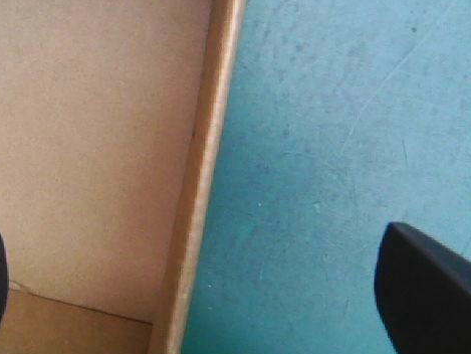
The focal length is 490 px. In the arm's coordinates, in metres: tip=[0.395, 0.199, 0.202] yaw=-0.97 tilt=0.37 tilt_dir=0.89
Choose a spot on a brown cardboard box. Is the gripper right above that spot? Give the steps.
Brown cardboard box: at (37, 99)
Where the gripper would land: (191, 248)
Gap right in the picture ~ -0.084 m
Gap up in the picture ~ 0.043 m
Picture right, in the arm's axes = (cos(yaw), sin(yaw)) = (cos(-0.97), sin(-0.97)) = (0.565, -0.825)
Picture up, in the arm's axes = (-sin(yaw), cos(yaw)) = (0.825, 0.565)
Move = gap right * picture right + gap up * picture up = -0.084 * (0.565, -0.825) + 0.043 * (0.825, 0.565) = (-0.012, 0.094) m
New position = tip + move = (0.395, 0.199) + (-0.012, 0.094) = (0.383, 0.293) m
Length of the move = sqrt((-0.012)**2 + 0.094**2) = 0.095 m
Lined up (within 0.02 m)? 0.095 >= 0.02, so no
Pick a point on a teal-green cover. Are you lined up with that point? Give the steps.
Teal-green cover: at (366, 119)
Where the gripper would land: (191, 248)
Gap right in the picture ~ 0.071 m
Gap up in the picture ~ 0.037 m
Picture right, in the arm's axes = (cos(yaw), sin(yaw)) = (cos(-0.97), sin(-0.97)) = (0.565, -0.825)
Picture up, in the arm's axes = (-sin(yaw), cos(yaw)) = (0.825, 0.565)
Move = gap right * picture right + gap up * picture up = 0.071 * (0.565, -0.825) + 0.037 * (0.825, 0.565) = (0.071, -0.038) m
New position = tip + move = (0.395, 0.199) + (0.071, -0.038) = (0.466, 0.161) m
Length of the move = sqrt(0.071**2 + (-0.038)**2) = 0.081 m
Lined up (within 0.02 m)? 0.081 >= 0.02, so no
